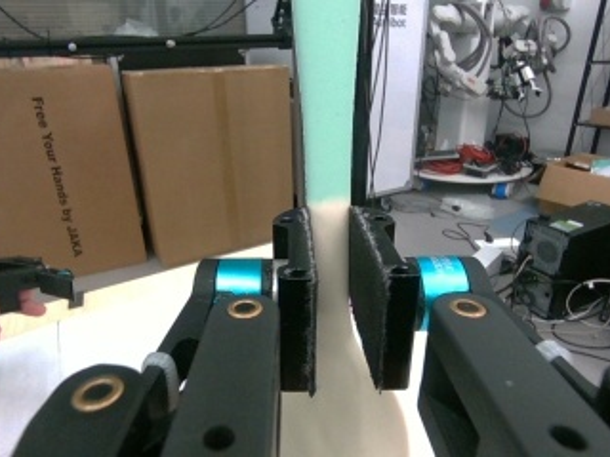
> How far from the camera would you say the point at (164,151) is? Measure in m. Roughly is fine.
I'd estimate 1.85 m.
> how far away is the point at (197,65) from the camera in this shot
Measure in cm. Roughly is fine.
Looks like 196 cm.
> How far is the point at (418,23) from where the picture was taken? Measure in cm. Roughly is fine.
It's 243 cm away.
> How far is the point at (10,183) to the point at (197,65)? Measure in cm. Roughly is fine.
They're about 97 cm apart.
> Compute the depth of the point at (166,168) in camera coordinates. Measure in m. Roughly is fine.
Close to 1.87 m.
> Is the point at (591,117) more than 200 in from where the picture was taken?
No.
